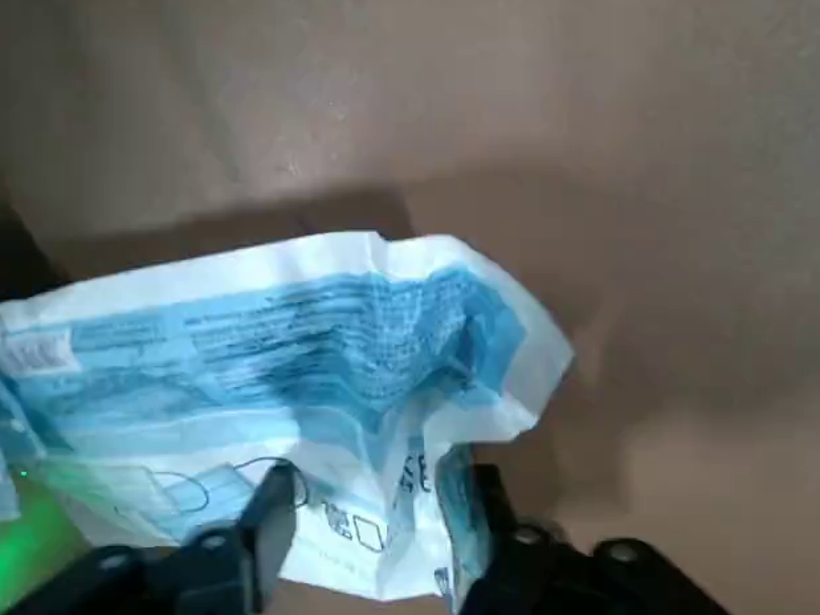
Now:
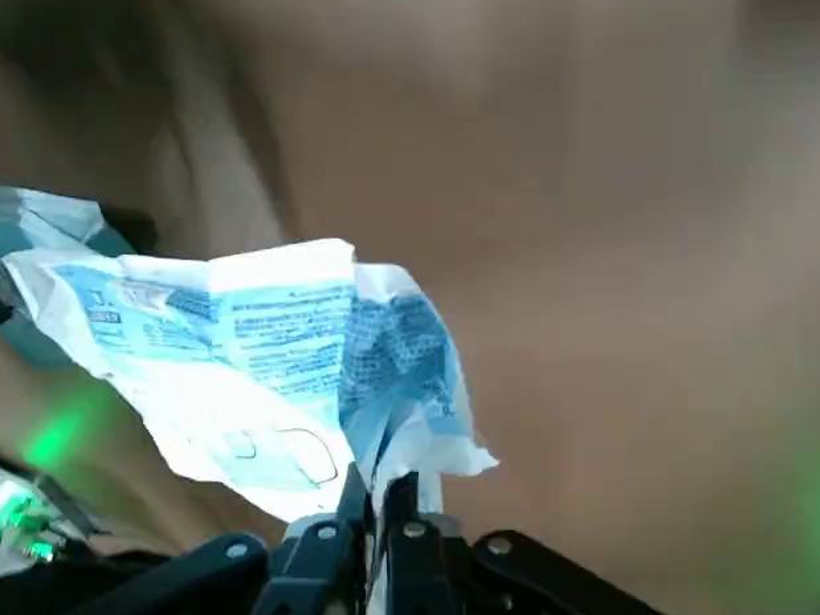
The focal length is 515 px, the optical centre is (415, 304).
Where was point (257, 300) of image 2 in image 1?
moved
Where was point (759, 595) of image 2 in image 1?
out of view
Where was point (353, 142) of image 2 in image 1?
out of view
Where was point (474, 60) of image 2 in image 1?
out of view
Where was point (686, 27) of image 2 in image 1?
out of view
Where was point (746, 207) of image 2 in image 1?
out of view
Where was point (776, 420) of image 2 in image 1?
out of view
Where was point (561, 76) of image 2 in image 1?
out of view
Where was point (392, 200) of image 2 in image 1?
[607, 98]
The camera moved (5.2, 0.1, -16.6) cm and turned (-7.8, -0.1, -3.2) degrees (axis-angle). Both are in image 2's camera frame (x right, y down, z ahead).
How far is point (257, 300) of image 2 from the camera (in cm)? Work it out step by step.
In image 1: it moved, so can't triangulate
Depth by eye: about 13.0 cm
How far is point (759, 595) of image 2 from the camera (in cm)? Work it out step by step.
In image 1: out of view, so can't triangulate
Depth by eye: about 42.5 cm
